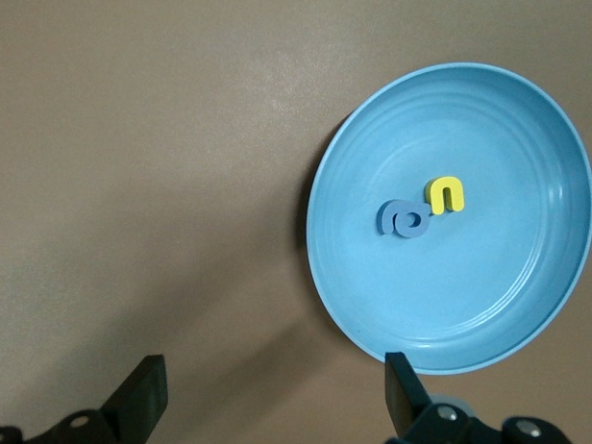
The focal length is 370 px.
### Could you check if the blue letter near [405, 219] is closer to the camera than 100 millimetres?
A. No
B. Yes
A

### distance camera the point at [302, 369]
A. 69 millimetres
B. 164 millimetres
C. 253 millimetres
D. 106 millimetres
C

### distance the point at [111, 150] and the blue letter near [405, 219]
A. 119 millimetres
B. 186 millimetres
B

